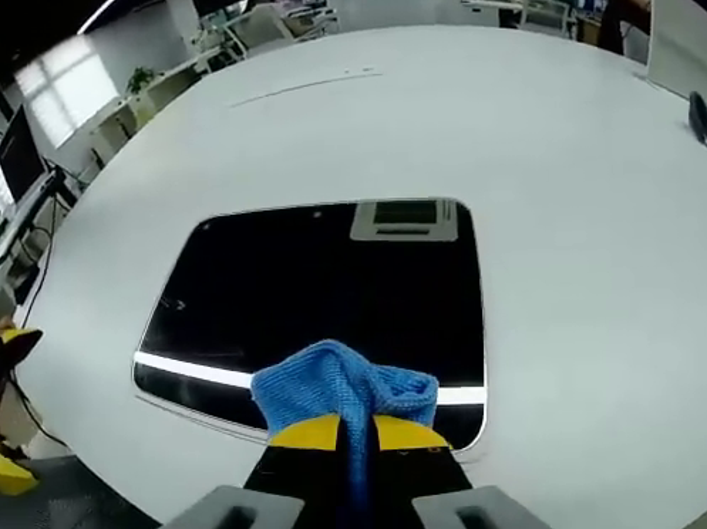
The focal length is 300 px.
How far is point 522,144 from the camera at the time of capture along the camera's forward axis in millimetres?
245

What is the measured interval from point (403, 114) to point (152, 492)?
417 mm

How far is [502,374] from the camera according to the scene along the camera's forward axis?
0.427ft

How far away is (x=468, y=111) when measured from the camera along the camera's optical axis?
0.298 m

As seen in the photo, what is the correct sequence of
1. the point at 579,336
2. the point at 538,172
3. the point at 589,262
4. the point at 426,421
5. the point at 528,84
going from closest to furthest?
the point at 426,421 → the point at 579,336 → the point at 589,262 → the point at 538,172 → the point at 528,84

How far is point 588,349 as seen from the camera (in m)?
0.125

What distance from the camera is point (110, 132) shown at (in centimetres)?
290.3

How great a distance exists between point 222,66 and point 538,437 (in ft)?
13.597

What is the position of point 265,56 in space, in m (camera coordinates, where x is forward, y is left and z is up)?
(0.831, 0.297, 0.739)

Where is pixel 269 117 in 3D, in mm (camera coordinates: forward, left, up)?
(396, 122, 222)

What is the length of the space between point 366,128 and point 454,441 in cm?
30.1

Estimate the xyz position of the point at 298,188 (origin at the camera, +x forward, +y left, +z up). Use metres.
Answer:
(0.257, 0.049, 0.068)

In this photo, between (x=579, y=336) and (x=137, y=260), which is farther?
(x=137, y=260)

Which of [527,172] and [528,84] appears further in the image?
[528,84]

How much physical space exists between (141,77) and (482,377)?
4.679 meters

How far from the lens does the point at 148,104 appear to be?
2.584 meters

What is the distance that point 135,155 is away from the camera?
1.692ft

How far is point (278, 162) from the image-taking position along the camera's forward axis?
29.6 cm

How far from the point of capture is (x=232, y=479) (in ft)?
0.393

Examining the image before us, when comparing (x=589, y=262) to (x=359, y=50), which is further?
(x=359, y=50)

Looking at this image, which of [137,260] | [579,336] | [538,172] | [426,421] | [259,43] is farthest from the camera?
[259,43]

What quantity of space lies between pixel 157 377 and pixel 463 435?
0.624ft

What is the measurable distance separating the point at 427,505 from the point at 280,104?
50.6cm
